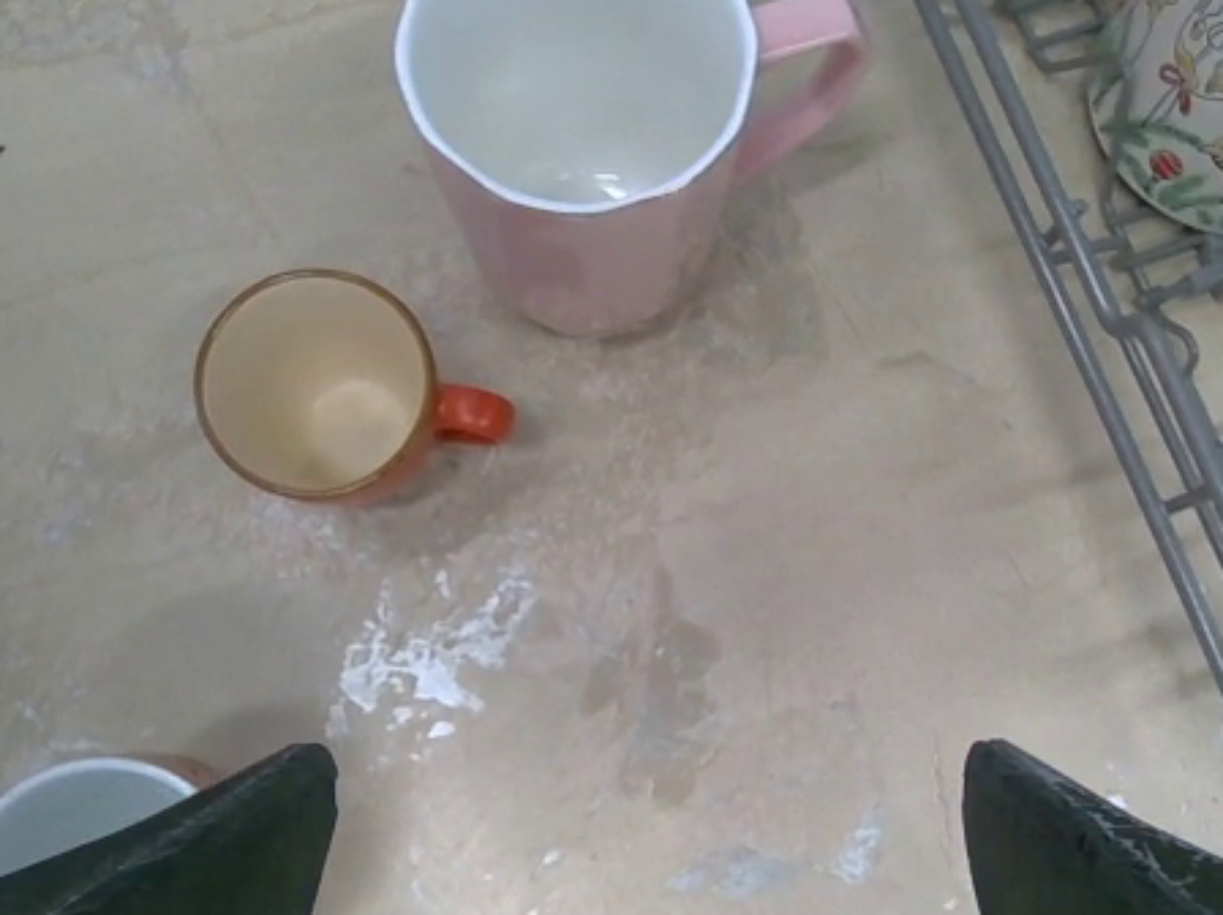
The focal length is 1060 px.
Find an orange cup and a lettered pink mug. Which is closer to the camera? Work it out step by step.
Orange cup: at (325, 404), depth ≈ 34.2 cm
Lettered pink mug: at (578, 63), depth ≈ 29.7 cm
Comparison: 29.7 < 34.2
Closer to the camera: lettered pink mug
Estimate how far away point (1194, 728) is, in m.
0.35
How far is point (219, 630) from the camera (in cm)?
33.3
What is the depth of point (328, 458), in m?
0.34
